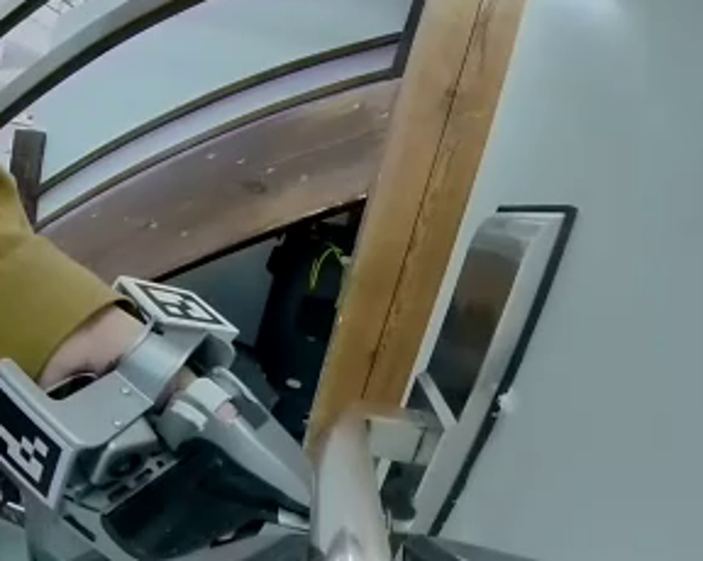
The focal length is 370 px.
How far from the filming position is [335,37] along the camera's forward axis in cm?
192.1

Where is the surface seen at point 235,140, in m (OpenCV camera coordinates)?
(-0.213, -0.266, 0.678)

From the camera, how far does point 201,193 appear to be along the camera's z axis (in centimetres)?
69.2

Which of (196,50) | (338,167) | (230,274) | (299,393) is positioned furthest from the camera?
(196,50)

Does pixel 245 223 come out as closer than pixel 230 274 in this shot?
Yes

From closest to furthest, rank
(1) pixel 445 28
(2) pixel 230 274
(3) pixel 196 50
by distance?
(1) pixel 445 28 → (2) pixel 230 274 → (3) pixel 196 50

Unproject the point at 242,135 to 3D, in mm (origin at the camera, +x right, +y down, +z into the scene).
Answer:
(-199, -274, 677)

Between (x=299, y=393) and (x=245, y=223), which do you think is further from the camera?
(x=299, y=393)

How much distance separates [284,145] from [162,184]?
0.249 m

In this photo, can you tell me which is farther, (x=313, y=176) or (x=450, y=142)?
(x=313, y=176)

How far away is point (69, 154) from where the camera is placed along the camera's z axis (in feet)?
6.867

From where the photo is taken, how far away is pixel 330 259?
1.169 m

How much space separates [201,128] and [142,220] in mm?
1554

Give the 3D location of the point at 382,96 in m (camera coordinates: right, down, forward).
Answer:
(0.054, -0.340, 0.668)

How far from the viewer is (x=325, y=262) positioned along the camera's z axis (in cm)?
117.2

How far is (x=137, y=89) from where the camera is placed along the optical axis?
2047 millimetres

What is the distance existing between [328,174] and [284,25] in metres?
1.795

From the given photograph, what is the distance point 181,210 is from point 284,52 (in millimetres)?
1697

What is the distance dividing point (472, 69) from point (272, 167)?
376 mm

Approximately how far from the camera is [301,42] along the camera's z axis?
1.947 meters

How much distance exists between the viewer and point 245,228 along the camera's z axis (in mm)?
703

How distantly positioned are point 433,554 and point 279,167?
688mm

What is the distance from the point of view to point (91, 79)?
2.017m
